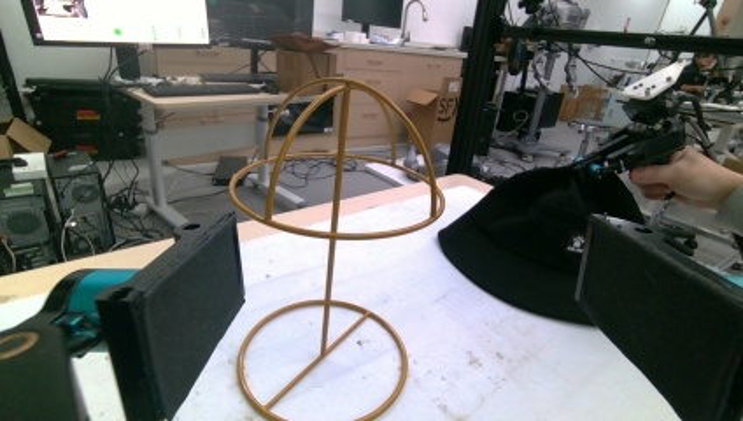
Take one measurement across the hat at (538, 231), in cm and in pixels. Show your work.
True size ~ 20.1 cm
Endpoints: (505, 300), (569, 168)
Size in pixels = sqrt((569 - 505)**2 + (300 - 168)**2) = 147 px
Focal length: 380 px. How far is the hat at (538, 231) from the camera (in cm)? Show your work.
Distance from the camera = focal length * true size / size in pixels = 380 * 20.1 / 147 = 52.0 cm
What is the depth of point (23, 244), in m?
1.27
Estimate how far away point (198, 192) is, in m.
2.25
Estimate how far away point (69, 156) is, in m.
1.61
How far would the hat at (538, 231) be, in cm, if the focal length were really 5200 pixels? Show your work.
Distance from the camera = focal length * true size / size in pixels = 5200 * 20.1 / 147 = 711.0 cm
